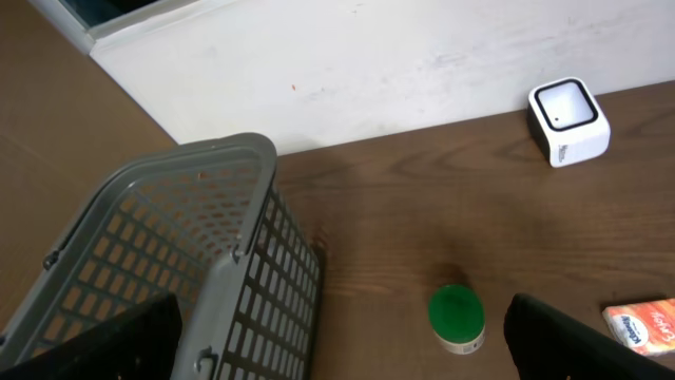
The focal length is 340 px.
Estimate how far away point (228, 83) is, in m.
0.68
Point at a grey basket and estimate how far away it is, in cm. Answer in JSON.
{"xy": [184, 230], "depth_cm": 57.9}
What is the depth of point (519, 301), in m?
0.09
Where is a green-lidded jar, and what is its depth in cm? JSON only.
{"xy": [456, 306], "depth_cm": 41.7}
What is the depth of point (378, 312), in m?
0.53
